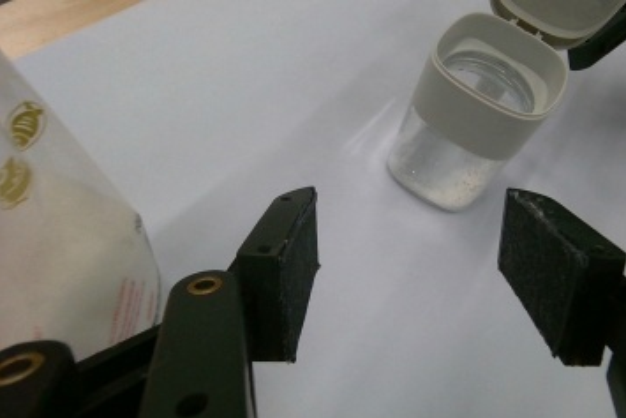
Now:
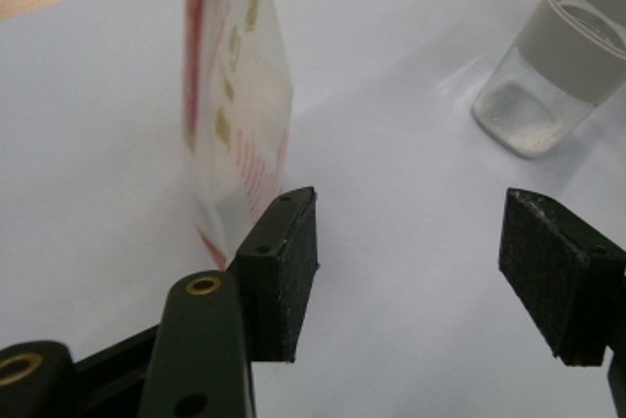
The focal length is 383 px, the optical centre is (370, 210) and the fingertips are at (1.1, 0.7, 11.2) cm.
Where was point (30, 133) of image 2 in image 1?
out of view
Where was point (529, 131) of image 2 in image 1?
[448, 187]
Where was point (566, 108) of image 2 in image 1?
[479, 165]
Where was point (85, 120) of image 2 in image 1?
out of view
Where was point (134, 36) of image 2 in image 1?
out of view
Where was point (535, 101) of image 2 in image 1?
[448, 156]
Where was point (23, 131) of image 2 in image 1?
out of view
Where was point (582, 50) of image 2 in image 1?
[477, 112]
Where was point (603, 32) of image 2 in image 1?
[507, 73]
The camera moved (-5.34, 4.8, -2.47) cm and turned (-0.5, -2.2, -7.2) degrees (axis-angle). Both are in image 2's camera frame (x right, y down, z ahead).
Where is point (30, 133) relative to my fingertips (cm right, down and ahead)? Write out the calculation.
Match in image 1: out of view, so can't triangulate
Estimated depth ~ 21.5 cm
Right of the camera ~ -19.3 cm
Down from the camera ~ -4.4 cm
From the fingertips = (right, down, depth) - fingertips = (-19.3, -4.4, 21.5) - (1.1, 0.7, 11.2) = (-20.4, -5.1, 10.3) cm
Between the fingers? no
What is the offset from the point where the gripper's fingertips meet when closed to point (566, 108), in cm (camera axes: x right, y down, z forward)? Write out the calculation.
Match in image 1: (479, 165)
Lens distortion: small
Corrected for the turn = (479, 165) rotated by (0.5, 2.2, 7.2) degrees = (500, 176)
Disparity in y = 176 - 108 = 68 px
Pixels from centre = 176 - 210 = -34 px
Depth = (focal length * move down - pixels from centre * move ahead) / disparity = (383 * 4.8 - (-34) * (-2.47)) / 68 = (1838.4 - 83.98) / 68 = 1754.42 / 68 = 25.8 cm
Right of the camera ~ 13.3 cm
Down from the camera ~ -7.0 cm
From the fingertips = (right, down, depth) - fingertips = (13.3, -7.0, 25.8) - (1.1, 0.7, 11.2) = (12.2, -7.7, 14.6) cm
Between the fingers? no
